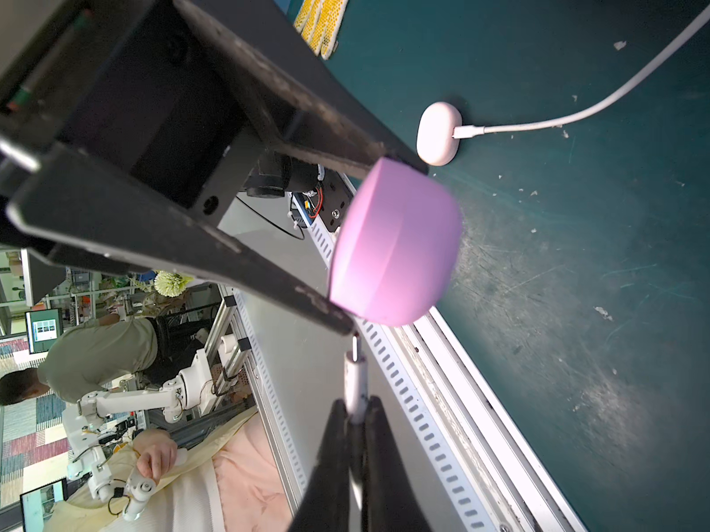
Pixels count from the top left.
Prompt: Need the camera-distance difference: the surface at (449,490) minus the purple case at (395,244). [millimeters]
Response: 300 mm

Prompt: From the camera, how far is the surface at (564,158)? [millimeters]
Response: 248 mm

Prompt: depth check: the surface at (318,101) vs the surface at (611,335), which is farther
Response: The surface at (611,335)

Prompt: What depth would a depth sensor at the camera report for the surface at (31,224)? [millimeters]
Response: 62 mm

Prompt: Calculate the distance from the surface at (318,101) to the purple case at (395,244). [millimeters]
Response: 43 mm

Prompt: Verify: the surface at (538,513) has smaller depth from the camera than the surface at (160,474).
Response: Yes

